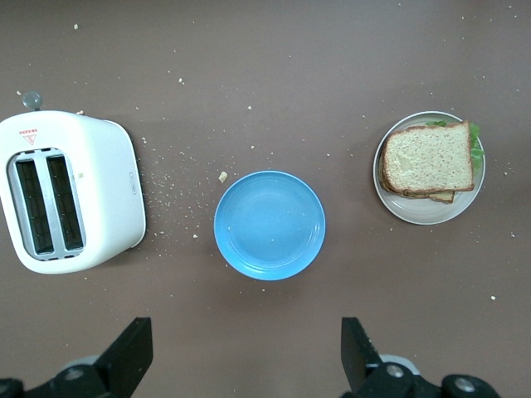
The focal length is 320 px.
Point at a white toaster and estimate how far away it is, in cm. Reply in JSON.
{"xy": [70, 192], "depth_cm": 44.7}
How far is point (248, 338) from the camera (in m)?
0.620
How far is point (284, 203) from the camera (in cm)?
58.1
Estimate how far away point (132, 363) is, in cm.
12.7
